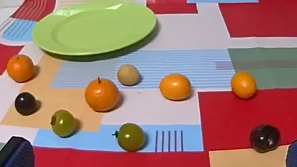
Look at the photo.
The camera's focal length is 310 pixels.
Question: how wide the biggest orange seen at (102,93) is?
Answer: 41 millimetres

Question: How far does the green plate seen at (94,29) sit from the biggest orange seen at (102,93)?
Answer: 224 millimetres

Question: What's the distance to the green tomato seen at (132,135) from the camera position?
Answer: 289 millimetres

